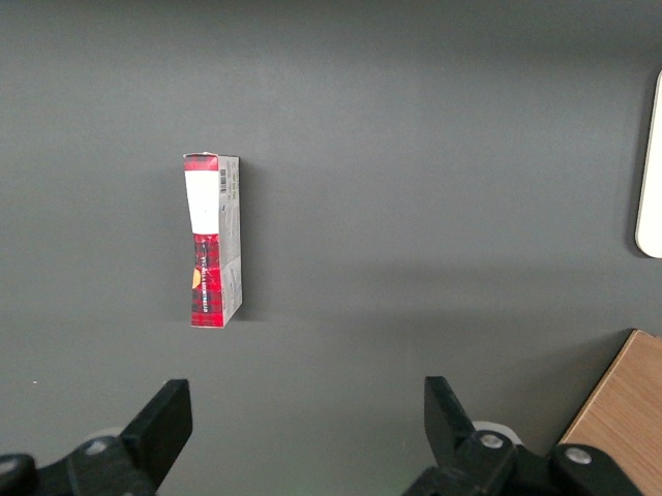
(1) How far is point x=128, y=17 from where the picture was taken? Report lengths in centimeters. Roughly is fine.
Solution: roughly 49 centimeters
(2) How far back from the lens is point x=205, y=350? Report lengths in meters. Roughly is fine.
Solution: roughly 0.58 meters
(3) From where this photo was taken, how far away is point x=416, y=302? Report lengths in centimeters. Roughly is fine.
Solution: roughly 57 centimeters
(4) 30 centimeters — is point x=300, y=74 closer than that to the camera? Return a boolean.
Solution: false
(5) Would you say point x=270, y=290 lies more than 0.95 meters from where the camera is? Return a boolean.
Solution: false
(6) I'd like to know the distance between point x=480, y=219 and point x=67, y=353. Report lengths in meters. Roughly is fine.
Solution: roughly 0.62 meters
